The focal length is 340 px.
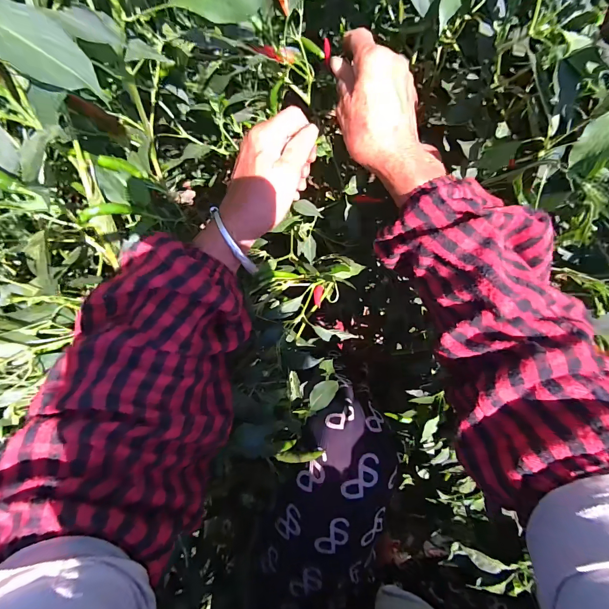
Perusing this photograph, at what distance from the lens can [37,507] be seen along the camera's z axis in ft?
0.614

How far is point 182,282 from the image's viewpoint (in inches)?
9.07

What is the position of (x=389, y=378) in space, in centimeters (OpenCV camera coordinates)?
(17.6, 15.2, 69.0)

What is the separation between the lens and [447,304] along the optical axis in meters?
0.244

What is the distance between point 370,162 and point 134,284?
20.3 centimetres

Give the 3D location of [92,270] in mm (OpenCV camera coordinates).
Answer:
(-180, -29, 296)

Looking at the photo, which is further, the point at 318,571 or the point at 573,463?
the point at 318,571

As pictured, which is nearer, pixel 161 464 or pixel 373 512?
pixel 161 464

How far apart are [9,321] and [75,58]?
0.214m

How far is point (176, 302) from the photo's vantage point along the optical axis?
24.6cm

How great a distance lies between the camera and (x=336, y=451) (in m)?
0.290

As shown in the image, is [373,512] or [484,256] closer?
[484,256]

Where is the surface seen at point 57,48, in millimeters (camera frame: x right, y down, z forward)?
(-102, -107, 143)

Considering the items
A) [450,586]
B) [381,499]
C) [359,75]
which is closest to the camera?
[359,75]

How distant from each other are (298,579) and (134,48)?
41.9 centimetres

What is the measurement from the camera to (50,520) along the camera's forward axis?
0.623ft

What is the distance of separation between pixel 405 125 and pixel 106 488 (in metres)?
0.338

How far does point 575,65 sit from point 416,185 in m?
0.109

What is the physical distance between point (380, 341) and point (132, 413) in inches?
22.01

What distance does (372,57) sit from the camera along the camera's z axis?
0.260 m

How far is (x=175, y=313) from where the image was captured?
0.246m

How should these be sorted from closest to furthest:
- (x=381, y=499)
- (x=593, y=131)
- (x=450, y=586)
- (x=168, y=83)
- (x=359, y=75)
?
(x=593, y=131)
(x=359, y=75)
(x=381, y=499)
(x=168, y=83)
(x=450, y=586)

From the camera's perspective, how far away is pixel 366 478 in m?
0.283
